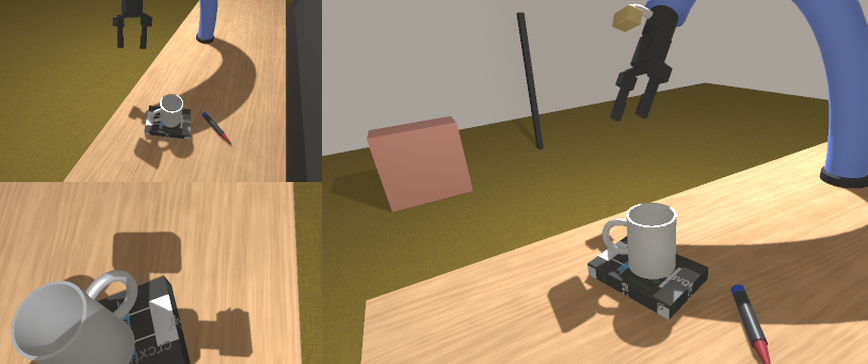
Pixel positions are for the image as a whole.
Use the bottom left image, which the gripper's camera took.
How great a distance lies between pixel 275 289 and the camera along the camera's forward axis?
357mm

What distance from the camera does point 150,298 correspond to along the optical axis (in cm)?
38.2

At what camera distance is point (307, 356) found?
105.9 centimetres

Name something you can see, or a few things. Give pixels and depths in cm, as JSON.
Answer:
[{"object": "box", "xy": [149, 351], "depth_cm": 35.4}, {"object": "mug", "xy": [62, 318], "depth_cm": 36.4}]

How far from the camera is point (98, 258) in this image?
466 mm

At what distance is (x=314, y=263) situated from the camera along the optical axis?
119.5 centimetres

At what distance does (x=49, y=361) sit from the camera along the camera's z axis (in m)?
0.295
